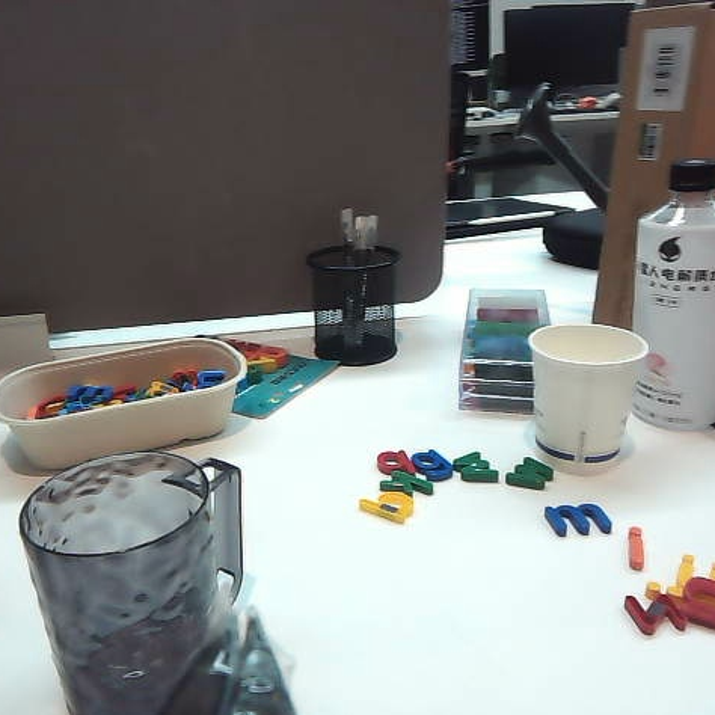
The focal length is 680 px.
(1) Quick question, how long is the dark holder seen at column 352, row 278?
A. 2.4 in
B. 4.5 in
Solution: B
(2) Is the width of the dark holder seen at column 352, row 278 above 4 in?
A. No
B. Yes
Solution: A
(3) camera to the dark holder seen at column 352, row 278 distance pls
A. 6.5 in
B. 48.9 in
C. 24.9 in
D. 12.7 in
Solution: C
